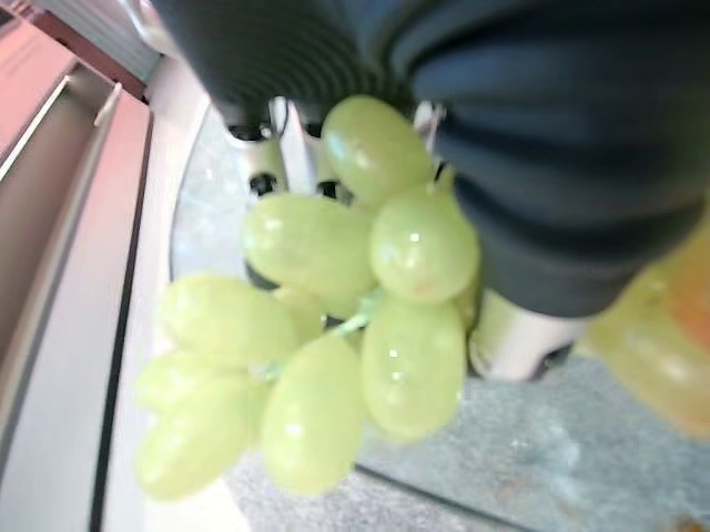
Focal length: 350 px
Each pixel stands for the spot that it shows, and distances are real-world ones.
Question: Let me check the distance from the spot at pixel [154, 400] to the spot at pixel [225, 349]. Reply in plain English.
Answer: Around 2.3cm.

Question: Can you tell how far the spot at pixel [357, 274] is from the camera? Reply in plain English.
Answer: About 9.3cm.

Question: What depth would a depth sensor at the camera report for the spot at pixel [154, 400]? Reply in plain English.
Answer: That's 9.3cm.

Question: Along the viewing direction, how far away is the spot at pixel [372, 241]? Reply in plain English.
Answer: 8.5cm.

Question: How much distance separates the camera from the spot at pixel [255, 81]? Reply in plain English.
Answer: Maybe 9.3cm.

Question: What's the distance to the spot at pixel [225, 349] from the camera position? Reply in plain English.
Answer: Depth: 9.4cm.

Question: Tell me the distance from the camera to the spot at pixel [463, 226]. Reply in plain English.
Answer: 7.6cm, roughly.

